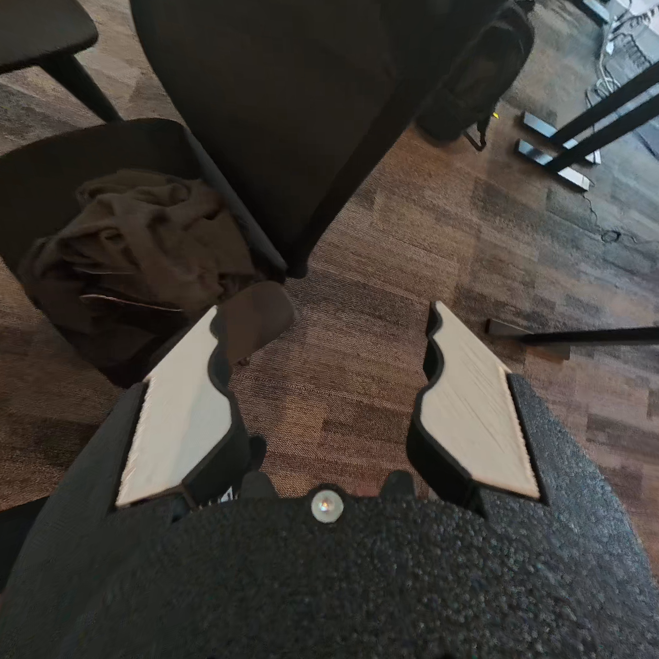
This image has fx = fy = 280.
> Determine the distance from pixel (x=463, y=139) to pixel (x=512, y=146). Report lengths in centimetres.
32.9cm.
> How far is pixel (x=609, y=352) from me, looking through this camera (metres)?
1.634m.
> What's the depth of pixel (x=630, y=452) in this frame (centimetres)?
161.5cm.
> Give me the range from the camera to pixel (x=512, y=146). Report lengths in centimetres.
153.5cm.
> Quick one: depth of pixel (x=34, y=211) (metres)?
0.512m.
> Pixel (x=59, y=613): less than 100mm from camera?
Yes.
